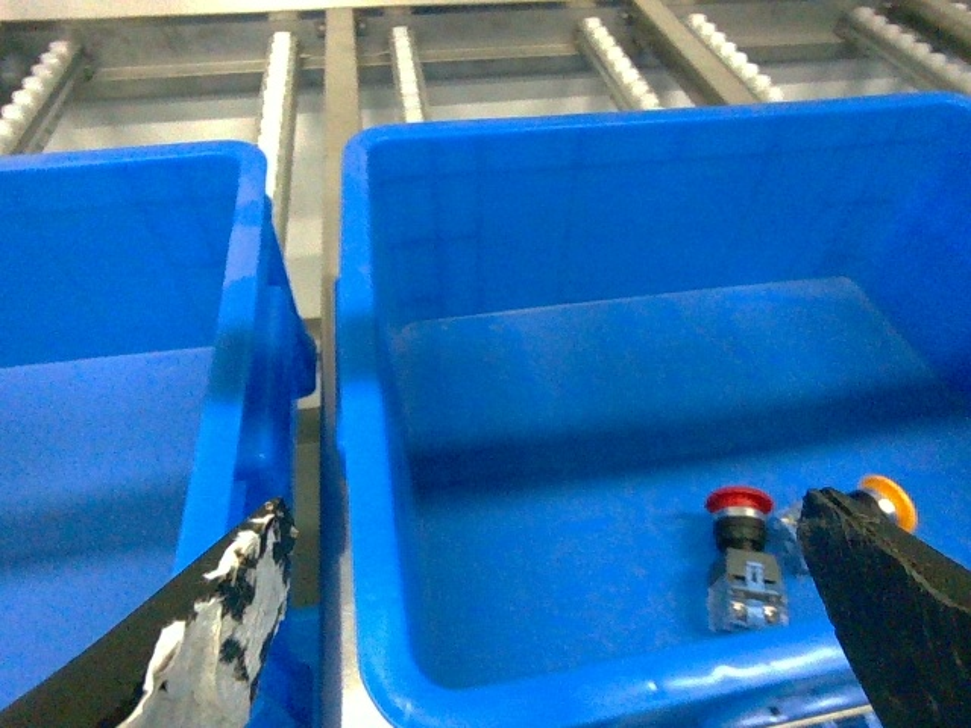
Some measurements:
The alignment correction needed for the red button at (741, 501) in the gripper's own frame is 13 centimetres to the right and 17 centimetres down.
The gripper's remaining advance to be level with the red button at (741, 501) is 20 centimetres.
